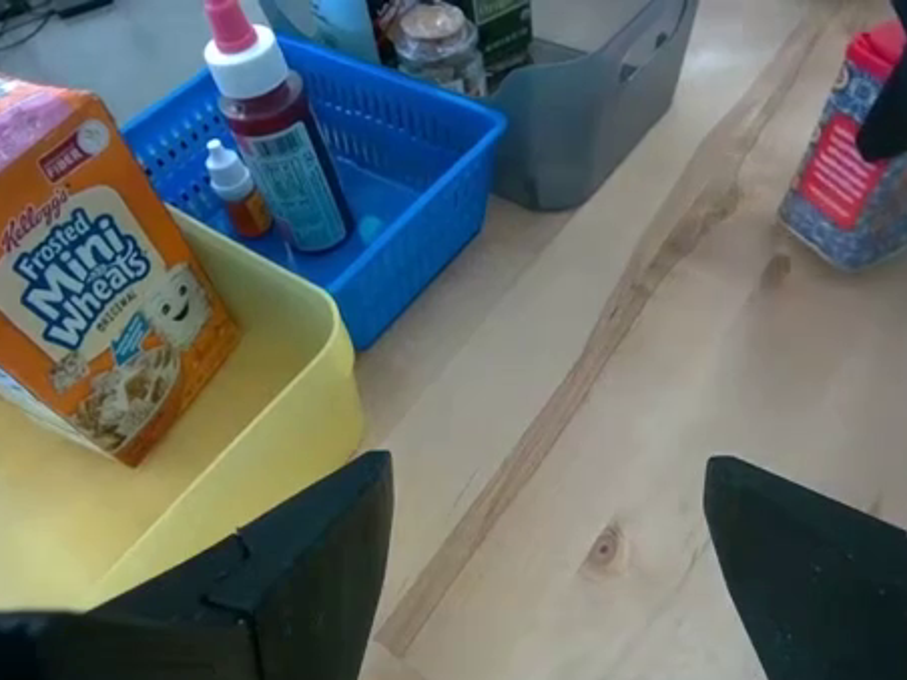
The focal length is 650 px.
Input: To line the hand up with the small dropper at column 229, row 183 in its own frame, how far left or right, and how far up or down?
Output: In the gripper's own frame, pointing the fingers straight at the small dropper at column 229, row 183 calls for a shift of 12.9 cm left and 3.3 cm up.
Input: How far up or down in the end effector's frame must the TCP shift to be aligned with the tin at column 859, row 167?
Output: The up/down offset of the tin at column 859, row 167 from the tool axis, in the end effector's frame, is 4.3 cm up.
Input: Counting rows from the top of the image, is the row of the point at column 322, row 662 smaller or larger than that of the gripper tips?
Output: The row number is larger for the point at column 322, row 662.
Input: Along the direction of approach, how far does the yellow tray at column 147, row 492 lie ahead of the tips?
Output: The yellow tray at column 147, row 492 is 12.1 cm ahead.
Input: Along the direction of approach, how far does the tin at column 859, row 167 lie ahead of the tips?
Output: The tin at column 859, row 167 is 14.9 cm ahead.
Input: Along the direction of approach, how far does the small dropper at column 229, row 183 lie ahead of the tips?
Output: The small dropper at column 229, row 183 is 20.6 cm ahead.
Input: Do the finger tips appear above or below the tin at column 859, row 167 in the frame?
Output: The finger tips appear below the tin at column 859, row 167 in the frame.
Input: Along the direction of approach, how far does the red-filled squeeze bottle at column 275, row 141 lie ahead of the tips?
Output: The red-filled squeeze bottle at column 275, row 141 is 17.5 cm ahead.
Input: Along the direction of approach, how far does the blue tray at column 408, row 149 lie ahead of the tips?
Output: The blue tray at column 408, row 149 is 22.5 cm ahead.
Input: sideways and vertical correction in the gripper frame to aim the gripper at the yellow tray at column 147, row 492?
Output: Aligning the claw with the yellow tray at column 147, row 492 in gripper coordinates takes 14.3 cm left and 7.5 cm down.
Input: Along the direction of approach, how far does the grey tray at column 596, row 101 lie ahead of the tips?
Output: The grey tray at column 596, row 101 is 19.2 cm ahead.
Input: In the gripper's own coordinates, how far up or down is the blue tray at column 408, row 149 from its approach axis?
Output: The up/down move of the end effector in its own frame that lines it up with the blue tray at column 408, row 149 is 4.7 cm up.
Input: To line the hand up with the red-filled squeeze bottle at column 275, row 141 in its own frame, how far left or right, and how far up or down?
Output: Move the gripper 9.6 cm left and 5.2 cm up.
